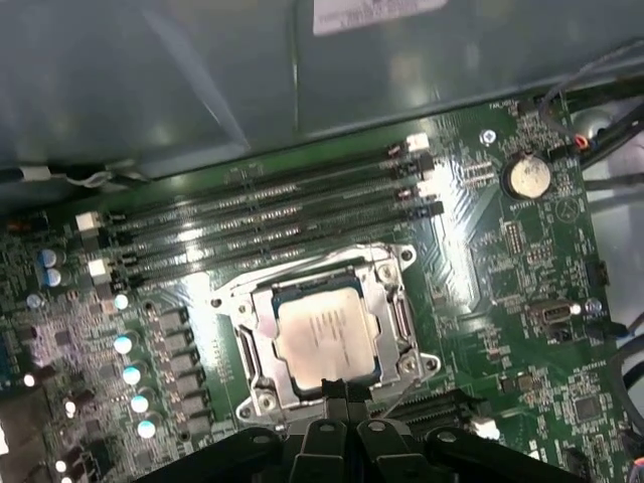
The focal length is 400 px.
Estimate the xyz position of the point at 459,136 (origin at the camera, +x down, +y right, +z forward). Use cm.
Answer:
(-5.4, 6.8, 19.5)

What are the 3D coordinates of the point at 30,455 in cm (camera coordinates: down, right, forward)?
(9.6, -13.4, 18.2)

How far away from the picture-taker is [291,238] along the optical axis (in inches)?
7.56

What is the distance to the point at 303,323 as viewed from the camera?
7.40 inches

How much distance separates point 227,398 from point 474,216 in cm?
15.2

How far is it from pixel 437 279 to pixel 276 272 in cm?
8.0

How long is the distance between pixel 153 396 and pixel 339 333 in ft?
0.32

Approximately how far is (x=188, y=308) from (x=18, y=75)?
12.7 cm

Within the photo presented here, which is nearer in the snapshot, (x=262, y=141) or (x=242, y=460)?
(x=242, y=460)

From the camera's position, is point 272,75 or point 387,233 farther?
point 387,233

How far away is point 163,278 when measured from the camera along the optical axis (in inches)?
7.51

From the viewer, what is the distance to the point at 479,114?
7.69 inches

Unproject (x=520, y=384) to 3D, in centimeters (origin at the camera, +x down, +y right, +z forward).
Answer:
(7.0, 10.1, 20.1)

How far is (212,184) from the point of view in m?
0.19

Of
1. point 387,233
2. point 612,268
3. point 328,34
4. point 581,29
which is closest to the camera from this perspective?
point 328,34

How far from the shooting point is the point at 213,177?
190 mm

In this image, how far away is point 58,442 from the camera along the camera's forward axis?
192 millimetres

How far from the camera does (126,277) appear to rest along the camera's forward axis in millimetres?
182

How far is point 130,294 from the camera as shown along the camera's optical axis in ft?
0.62

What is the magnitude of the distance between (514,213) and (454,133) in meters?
0.05

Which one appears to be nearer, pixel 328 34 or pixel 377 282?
pixel 328 34

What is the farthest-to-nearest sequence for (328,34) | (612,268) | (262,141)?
(612,268), (262,141), (328,34)

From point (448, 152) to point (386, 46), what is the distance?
0.10m
